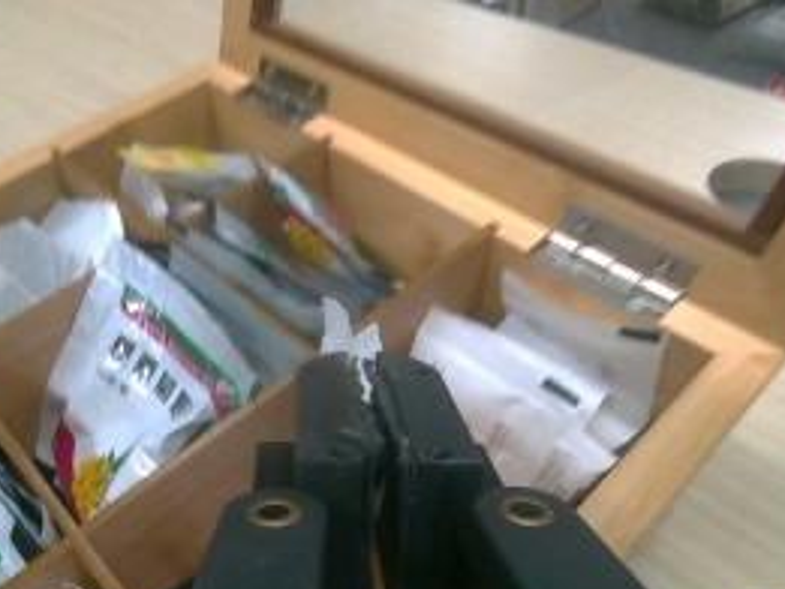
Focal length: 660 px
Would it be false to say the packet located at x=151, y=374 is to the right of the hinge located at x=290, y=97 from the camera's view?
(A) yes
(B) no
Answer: (A) yes
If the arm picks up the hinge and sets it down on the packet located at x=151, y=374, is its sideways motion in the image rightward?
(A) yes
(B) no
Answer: (B) no
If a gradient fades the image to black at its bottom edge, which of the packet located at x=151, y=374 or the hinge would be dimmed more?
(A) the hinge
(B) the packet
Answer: (B) the packet
